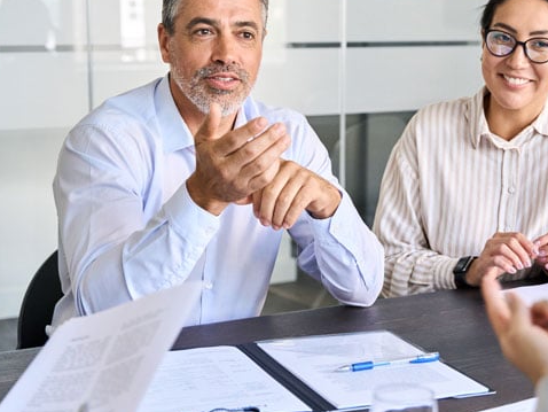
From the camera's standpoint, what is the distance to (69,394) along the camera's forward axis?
1259mm

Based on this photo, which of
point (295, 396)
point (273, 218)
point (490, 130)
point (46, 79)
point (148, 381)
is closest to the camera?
point (148, 381)

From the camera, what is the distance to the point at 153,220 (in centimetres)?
204

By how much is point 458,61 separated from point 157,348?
3.71m

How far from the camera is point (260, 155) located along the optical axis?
1.99m

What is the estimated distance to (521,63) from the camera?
269cm

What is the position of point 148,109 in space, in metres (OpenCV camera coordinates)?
(-0.30, -0.23, 2.45)

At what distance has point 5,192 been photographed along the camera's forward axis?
3811 millimetres

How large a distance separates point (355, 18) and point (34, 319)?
2389 millimetres

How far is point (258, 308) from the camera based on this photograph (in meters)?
2.50

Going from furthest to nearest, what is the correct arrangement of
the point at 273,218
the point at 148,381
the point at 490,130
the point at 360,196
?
the point at 360,196 > the point at 490,130 > the point at 273,218 > the point at 148,381

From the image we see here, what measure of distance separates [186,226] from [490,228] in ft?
3.41

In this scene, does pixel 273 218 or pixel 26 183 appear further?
pixel 26 183

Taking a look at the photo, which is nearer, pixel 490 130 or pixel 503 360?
pixel 503 360

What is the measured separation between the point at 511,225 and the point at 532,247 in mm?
439

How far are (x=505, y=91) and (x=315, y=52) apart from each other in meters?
1.63

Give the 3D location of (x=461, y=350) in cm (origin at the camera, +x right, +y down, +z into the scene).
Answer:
(34, 26, 188)

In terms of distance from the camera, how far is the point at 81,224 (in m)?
2.21

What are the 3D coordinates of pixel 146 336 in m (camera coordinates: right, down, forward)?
(-0.15, 0.15, 1.19)

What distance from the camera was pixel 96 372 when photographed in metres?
1.24

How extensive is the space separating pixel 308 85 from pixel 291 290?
863mm

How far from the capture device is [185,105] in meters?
2.53

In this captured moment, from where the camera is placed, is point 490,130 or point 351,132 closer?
point 490,130
